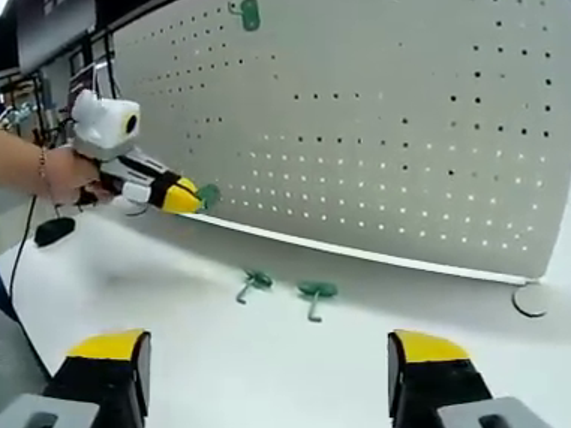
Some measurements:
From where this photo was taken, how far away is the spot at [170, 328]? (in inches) 12in
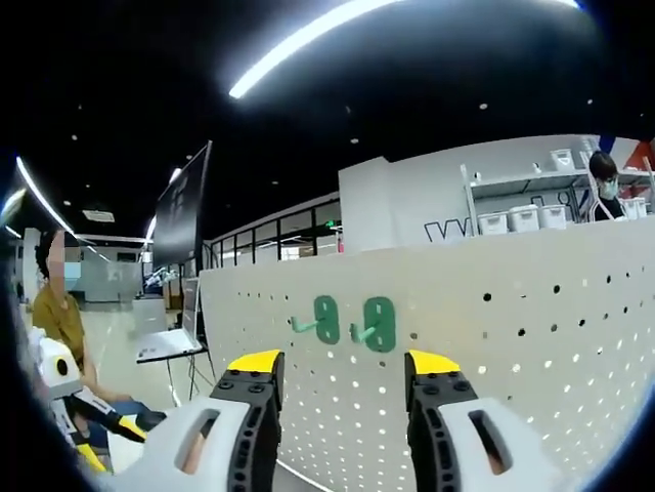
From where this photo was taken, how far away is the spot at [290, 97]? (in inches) 68in
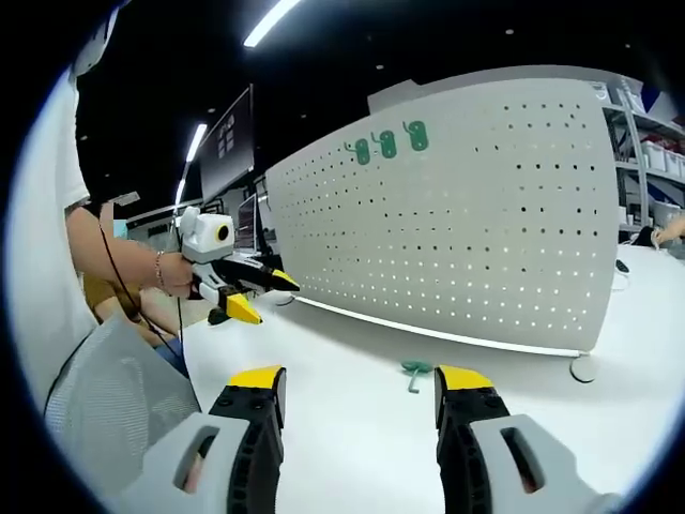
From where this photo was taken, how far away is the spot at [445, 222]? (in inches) 11in
